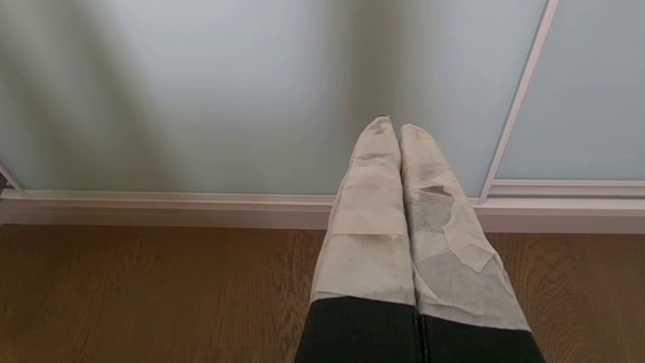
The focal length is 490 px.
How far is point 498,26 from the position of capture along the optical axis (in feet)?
1.96

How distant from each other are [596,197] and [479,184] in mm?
233

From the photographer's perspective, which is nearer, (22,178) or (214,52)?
(214,52)

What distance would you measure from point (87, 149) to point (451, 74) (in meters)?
0.60

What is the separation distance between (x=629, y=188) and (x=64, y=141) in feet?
3.27

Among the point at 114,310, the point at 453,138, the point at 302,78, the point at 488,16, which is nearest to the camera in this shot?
the point at 488,16

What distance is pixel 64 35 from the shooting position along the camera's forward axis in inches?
25.25

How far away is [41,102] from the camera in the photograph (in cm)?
74.3

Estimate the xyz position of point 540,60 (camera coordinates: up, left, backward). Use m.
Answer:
(0.165, -0.298, -0.640)

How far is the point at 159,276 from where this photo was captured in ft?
3.01

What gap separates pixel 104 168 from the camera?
870mm

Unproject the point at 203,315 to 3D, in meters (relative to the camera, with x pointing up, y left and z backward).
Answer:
(-0.235, 0.206, -0.871)

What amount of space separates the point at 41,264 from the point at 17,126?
28.5 cm

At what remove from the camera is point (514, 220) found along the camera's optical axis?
924 millimetres

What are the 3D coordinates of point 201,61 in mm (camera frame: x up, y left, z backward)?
(164, 164, -667)

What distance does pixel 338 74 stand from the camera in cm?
67.4

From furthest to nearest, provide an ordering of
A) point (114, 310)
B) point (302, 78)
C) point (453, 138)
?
point (114, 310) > point (453, 138) > point (302, 78)

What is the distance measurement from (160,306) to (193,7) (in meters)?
0.54

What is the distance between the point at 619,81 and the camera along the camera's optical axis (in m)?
0.66

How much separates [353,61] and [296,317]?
45.8cm

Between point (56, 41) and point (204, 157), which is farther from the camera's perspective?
point (204, 157)

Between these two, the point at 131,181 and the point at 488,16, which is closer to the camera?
the point at 488,16

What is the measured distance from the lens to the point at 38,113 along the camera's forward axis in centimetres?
76.2
